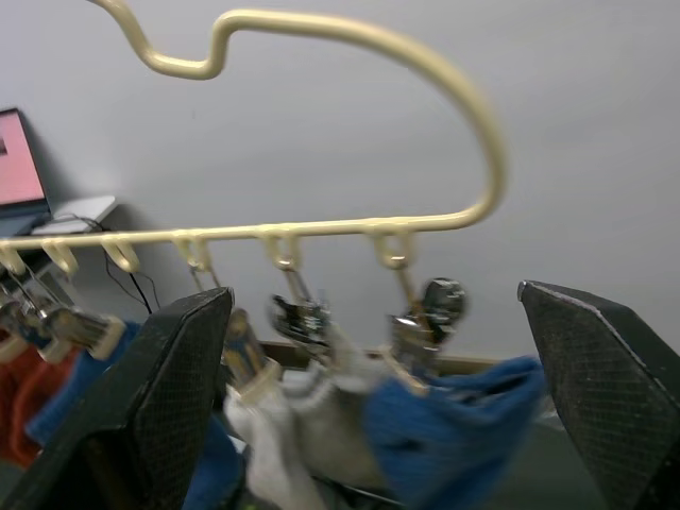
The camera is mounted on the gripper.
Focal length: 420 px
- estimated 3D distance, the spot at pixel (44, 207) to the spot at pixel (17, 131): 7.0 inches
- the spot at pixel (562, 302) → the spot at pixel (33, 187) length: 45.7 inches
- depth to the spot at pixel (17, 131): 36.5 inches
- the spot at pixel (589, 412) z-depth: 3.1 inches
